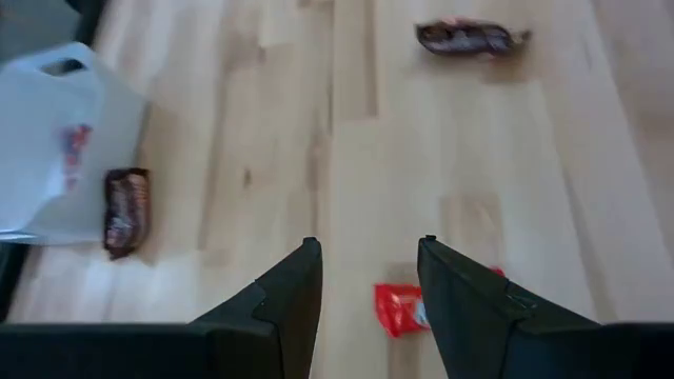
Pixel <589, 250> further away than pixel <318, 38>? (yes/no)
No.
Where along the depth axis is the red candy at pixel <403, 308>, counting from the camera?
22.9 cm.
What distance separates pixel <569, 292> from the camera?
21.5 cm.
If I'm looking through this camera, how far away is pixel <625, 234>?
21.6 cm.
distance camera pixel <489, 184>
25.2 cm.
Measure pixel <569, 292> to the red candy at pixel <403, 308>, straight line.
10.5 cm.
Is pixel <252, 115> set back farther from the camera than pixel <388, 281>? (yes/no)
Yes.
Measure how far pixel <388, 281> and pixel <589, 250> are from each other.
13.4 cm.
